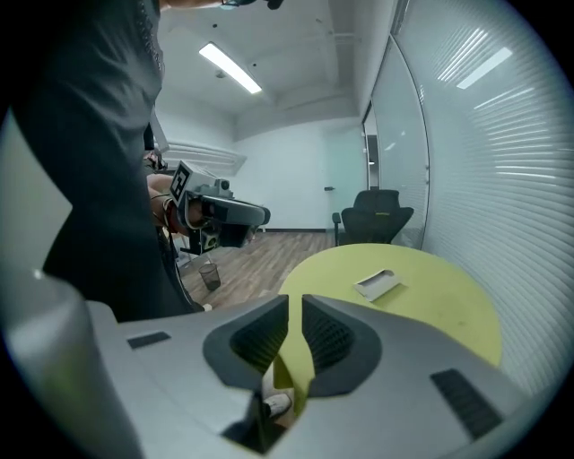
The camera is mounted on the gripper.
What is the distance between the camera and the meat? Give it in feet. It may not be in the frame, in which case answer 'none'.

none

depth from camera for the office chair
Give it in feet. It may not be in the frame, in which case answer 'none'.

Approx. 2.6 ft.

